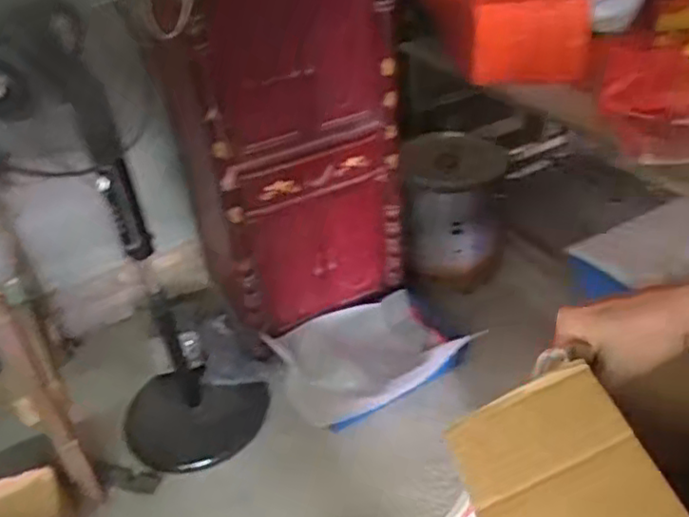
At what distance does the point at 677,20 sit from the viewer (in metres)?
1.581

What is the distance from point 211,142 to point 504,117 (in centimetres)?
165.6

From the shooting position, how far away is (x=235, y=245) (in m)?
1.596

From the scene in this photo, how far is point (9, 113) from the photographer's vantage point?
1.011 m

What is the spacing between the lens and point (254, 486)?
1.491 metres

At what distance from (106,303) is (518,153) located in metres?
1.756

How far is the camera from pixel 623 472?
0.374m

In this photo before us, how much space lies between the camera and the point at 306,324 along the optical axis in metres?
1.847

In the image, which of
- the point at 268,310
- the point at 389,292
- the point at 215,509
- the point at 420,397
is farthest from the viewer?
the point at 389,292

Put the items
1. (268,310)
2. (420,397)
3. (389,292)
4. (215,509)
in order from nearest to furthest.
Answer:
1. (215,509)
2. (420,397)
3. (268,310)
4. (389,292)

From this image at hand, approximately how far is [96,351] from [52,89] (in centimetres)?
110.4

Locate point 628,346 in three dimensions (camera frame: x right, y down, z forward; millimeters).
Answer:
(189, 58, 429)

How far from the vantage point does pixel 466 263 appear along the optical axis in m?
2.004

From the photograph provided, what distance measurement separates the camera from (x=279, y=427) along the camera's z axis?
1629 millimetres

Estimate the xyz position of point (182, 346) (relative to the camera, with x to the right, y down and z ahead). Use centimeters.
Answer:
(-43.8, 23.7, 173.0)

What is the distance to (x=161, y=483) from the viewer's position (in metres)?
1.543

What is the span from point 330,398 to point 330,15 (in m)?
0.981

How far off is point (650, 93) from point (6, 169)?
1.364 m

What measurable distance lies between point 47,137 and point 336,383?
0.969 m

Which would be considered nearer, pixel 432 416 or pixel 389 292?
pixel 432 416

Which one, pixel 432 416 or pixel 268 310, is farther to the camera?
pixel 268 310

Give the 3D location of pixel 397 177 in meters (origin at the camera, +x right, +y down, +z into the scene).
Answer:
(0.149, -0.229, 1.779)
